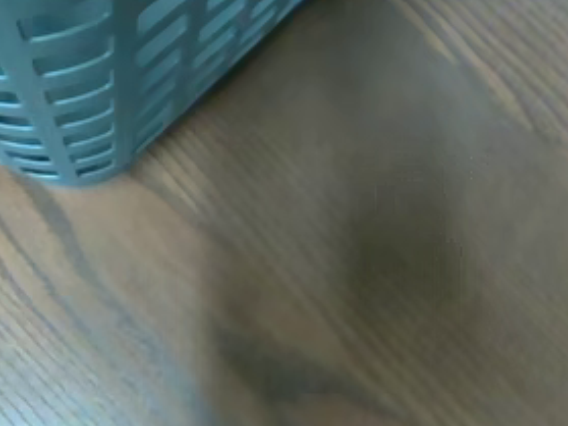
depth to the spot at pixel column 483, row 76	41.2 cm
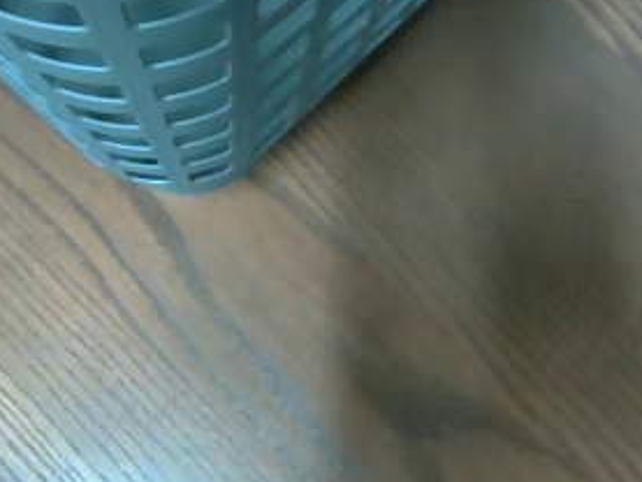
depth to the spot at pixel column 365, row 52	34.8 cm
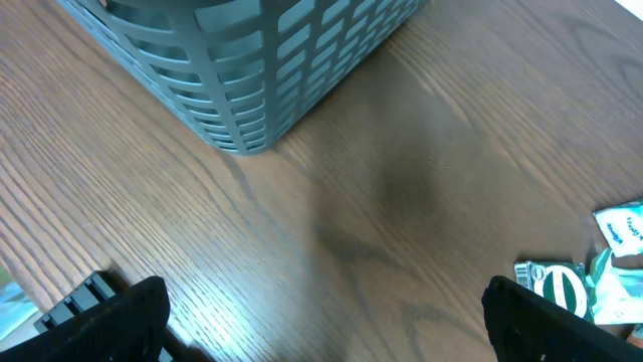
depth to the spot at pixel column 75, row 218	31.5 cm
